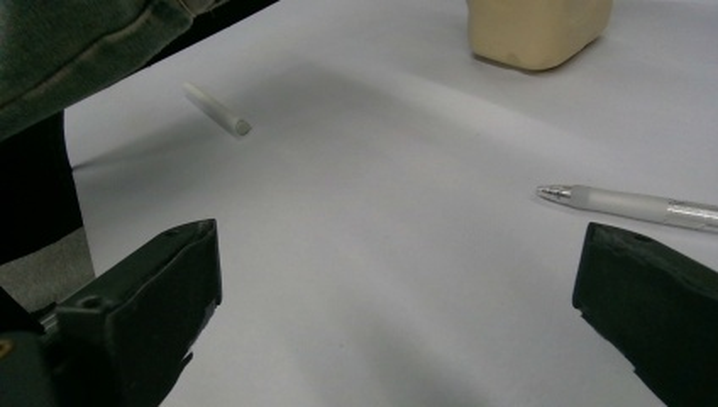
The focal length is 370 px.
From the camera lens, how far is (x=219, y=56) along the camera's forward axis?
1.472 feet

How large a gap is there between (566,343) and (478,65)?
0.216 meters

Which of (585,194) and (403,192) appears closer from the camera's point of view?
(585,194)

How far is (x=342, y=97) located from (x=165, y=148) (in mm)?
170

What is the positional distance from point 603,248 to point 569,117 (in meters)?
0.174

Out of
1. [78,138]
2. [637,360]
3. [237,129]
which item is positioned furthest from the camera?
[78,138]

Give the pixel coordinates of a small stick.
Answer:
(215, 107)

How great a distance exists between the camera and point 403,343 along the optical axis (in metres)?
0.161

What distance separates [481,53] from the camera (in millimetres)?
284

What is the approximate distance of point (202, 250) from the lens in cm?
8.1

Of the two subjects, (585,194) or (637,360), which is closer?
(637,360)

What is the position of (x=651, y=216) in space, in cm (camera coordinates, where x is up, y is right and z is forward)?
(-0.5, 13.2, 16.4)

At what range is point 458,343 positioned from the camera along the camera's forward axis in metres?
0.154

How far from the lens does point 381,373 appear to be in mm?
155

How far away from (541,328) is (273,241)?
0.485ft

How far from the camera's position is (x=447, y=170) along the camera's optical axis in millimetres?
221

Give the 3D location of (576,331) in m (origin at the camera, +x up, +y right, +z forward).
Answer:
(-0.050, 0.087, 0.145)

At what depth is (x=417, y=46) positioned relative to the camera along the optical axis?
33.0 centimetres
